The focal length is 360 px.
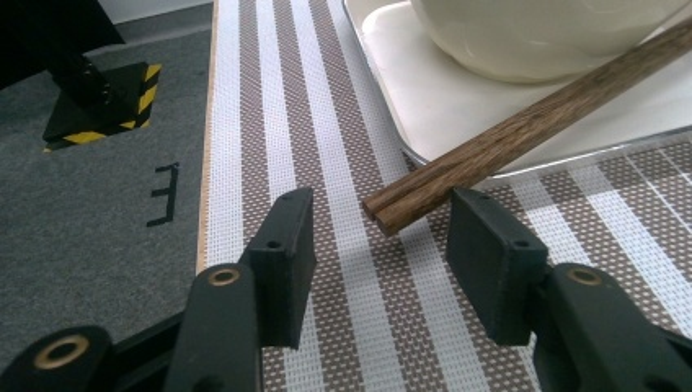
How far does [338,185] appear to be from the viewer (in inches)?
5.55

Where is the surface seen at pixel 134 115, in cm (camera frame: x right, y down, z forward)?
(-67.2, -25.6, 111.4)

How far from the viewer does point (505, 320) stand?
0.237ft

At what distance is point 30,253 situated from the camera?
0.88 m

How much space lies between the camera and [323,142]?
155 mm

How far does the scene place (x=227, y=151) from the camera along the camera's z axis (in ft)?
0.52

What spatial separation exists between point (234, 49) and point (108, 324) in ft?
2.61

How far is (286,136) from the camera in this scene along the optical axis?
16.0 centimetres

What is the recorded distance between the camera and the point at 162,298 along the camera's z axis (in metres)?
0.77

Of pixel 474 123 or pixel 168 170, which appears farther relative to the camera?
pixel 168 170

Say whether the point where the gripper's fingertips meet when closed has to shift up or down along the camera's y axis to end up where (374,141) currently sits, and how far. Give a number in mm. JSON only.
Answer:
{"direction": "up", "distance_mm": 31}

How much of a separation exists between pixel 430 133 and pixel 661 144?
0.08 meters

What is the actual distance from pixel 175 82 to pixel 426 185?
132.2cm

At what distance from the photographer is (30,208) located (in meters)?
0.97

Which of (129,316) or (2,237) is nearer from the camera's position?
(129,316)

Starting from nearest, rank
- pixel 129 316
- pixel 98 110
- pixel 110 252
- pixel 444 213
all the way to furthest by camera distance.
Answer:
1. pixel 444 213
2. pixel 129 316
3. pixel 110 252
4. pixel 98 110

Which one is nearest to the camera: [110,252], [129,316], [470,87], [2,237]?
[470,87]

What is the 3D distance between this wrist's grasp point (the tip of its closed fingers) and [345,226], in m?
0.02

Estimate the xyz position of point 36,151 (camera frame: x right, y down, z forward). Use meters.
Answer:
(-0.968, -0.140, 1.096)

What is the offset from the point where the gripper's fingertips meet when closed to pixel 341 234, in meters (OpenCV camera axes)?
(-0.011, 0.006, 0.015)

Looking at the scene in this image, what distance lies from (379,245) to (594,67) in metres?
0.11

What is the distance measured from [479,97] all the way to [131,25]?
163.9 cm

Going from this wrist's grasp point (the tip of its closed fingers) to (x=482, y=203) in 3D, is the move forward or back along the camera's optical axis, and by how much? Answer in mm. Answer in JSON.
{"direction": "back", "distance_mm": 29}

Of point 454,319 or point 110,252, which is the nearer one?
point 454,319

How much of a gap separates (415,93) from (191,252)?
0.79 meters

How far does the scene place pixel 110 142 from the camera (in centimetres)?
107.5

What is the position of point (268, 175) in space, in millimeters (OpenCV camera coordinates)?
(-33, -9, 148)
